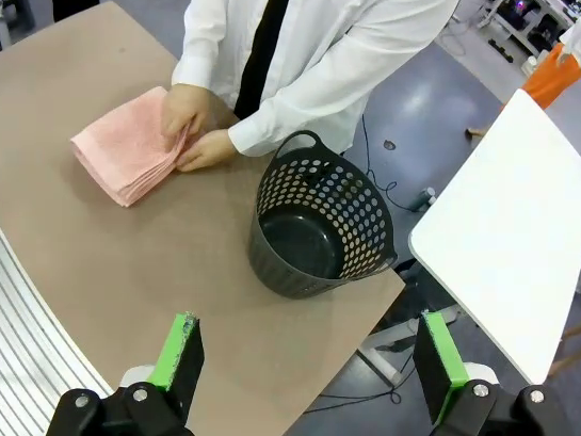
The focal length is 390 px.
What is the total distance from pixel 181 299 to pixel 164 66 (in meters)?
0.605

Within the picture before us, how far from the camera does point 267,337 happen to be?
704 millimetres

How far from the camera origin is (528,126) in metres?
1.347

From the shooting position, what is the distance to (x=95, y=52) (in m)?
0.879

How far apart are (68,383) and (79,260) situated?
0.273 metres

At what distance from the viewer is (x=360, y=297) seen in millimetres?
795

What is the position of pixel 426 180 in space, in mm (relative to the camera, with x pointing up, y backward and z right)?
(228, -2230, 827)

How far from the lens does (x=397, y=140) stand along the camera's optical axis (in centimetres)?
229.8

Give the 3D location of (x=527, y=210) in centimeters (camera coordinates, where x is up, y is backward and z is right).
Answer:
(2.7, -110.5, 78.0)

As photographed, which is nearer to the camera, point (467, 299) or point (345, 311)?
point (345, 311)

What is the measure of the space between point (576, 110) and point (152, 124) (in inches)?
179.21

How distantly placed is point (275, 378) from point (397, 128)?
201.6 cm

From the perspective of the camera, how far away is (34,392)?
0.628m

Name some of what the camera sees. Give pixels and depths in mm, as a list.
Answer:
- towel (127, 145): 730 mm
- basket (319, 220): 821 mm

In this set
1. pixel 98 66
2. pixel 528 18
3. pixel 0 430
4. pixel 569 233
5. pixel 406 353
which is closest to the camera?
pixel 0 430

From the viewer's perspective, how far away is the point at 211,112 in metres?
0.892

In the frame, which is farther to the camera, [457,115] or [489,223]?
[457,115]

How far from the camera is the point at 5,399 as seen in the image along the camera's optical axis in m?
0.597
